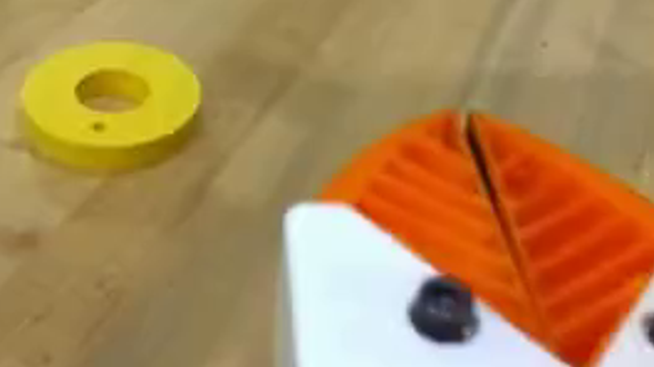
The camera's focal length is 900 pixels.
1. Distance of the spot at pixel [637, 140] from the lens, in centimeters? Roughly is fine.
48 cm
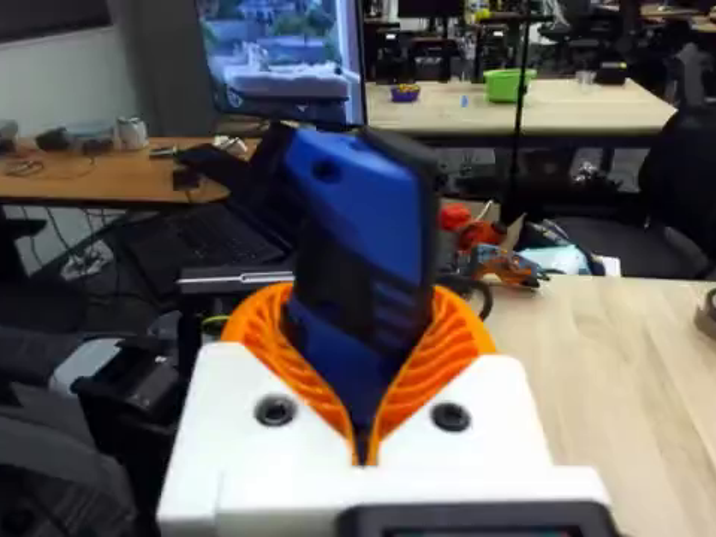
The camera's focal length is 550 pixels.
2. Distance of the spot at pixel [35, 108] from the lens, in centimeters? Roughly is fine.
219 cm
